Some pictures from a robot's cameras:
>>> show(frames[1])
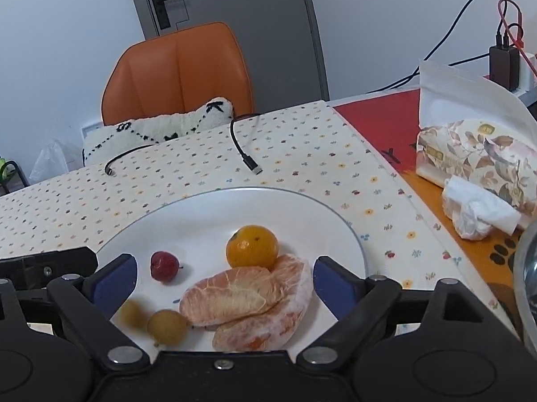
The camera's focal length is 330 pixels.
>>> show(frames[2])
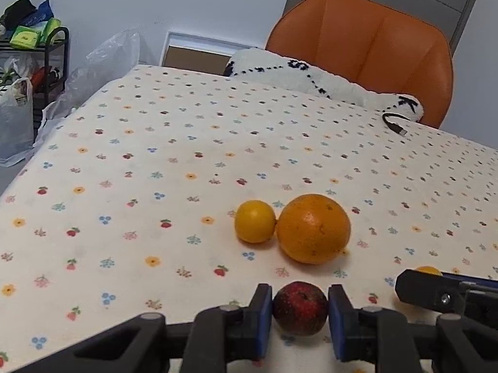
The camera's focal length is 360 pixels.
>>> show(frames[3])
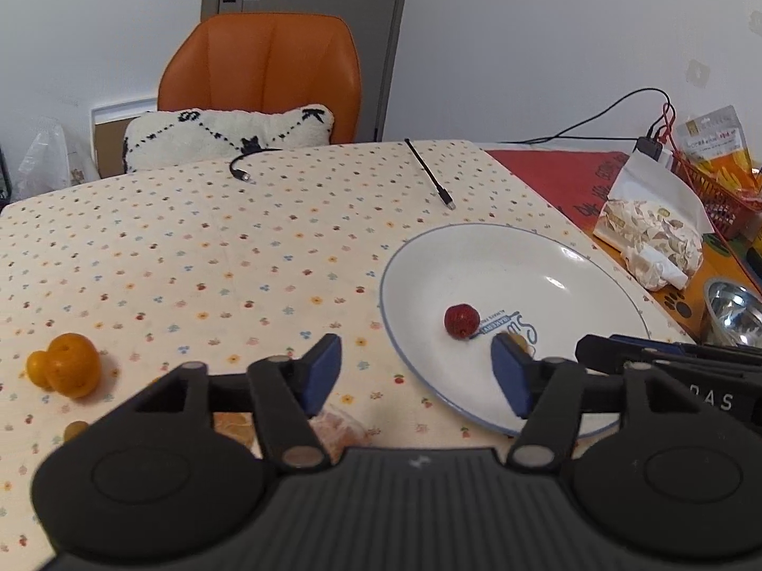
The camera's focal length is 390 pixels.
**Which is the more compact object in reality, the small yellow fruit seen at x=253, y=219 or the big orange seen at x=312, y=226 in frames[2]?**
small yellow fruit

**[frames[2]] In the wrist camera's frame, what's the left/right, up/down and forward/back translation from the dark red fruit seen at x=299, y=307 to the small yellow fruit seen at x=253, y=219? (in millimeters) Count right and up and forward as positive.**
(-27, 34, 59)

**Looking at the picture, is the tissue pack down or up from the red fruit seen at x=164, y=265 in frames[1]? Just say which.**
up

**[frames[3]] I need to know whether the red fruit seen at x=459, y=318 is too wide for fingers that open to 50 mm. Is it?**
No

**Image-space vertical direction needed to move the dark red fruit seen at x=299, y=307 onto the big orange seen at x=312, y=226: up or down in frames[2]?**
up

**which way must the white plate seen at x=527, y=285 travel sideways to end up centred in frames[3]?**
left

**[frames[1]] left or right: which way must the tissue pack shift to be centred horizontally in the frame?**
left

